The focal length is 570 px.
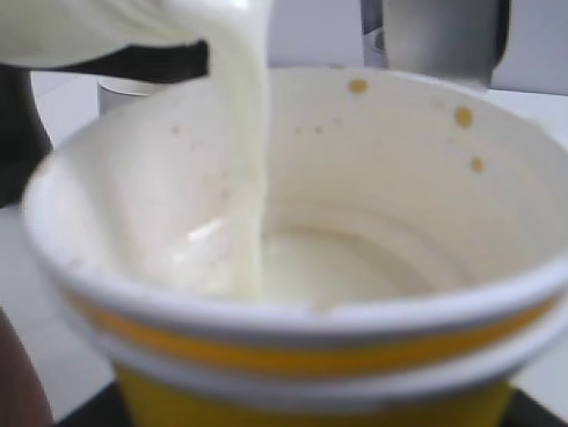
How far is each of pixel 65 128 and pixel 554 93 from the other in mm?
492

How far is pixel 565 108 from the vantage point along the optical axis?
0.57 meters

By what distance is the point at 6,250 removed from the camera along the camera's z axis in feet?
1.19

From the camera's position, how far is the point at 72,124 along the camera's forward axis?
1.760 ft

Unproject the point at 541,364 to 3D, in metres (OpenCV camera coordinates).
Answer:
(0.128, 0.075, 0.284)

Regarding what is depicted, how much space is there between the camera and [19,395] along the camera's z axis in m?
0.19

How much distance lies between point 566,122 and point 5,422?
1.718 feet

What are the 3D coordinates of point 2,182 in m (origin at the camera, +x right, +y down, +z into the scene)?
(-0.193, -0.021, 0.399)

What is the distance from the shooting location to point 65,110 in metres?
0.56

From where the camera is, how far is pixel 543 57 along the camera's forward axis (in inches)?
22.77

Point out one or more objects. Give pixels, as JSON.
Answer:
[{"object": "cup", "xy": [319, 402]}]

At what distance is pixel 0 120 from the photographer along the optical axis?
0.39m

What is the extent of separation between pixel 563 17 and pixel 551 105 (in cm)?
8.5

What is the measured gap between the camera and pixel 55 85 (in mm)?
630
